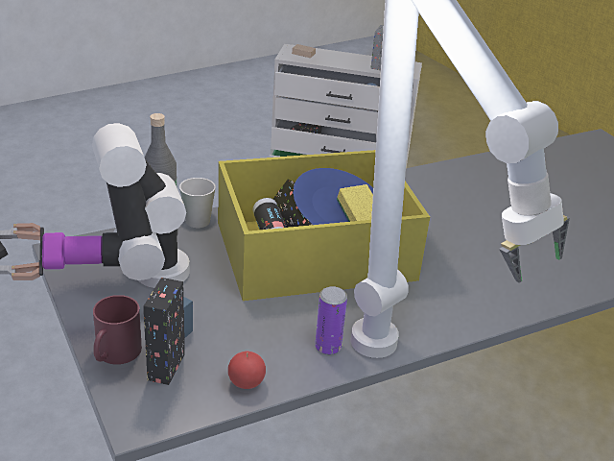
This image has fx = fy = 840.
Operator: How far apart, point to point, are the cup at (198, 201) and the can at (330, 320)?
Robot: 0.51 m
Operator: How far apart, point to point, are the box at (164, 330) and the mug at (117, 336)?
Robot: 0.12 m
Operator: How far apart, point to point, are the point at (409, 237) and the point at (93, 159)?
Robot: 2.44 m
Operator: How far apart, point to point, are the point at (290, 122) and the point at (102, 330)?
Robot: 2.25 m
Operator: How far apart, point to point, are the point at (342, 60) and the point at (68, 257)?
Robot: 2.07 m
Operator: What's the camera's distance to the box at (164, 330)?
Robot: 1.48 m
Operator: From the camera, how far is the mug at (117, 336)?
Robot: 1.55 m
